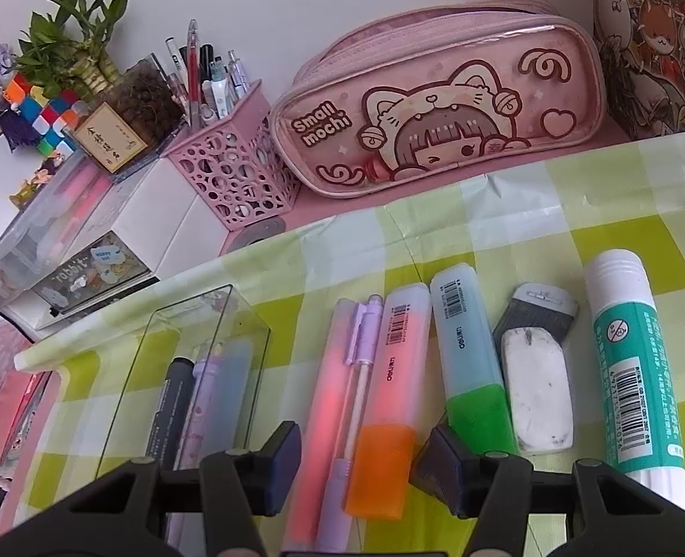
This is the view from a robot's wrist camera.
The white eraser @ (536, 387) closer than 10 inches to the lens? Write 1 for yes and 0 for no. 1
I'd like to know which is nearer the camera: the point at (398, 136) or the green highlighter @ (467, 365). the green highlighter @ (467, 365)
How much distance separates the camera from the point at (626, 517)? 5 centimetres
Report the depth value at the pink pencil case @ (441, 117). 26 centimetres
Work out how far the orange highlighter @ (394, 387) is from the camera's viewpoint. 18 centimetres
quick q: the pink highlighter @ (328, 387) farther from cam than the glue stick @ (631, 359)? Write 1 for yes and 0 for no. 1
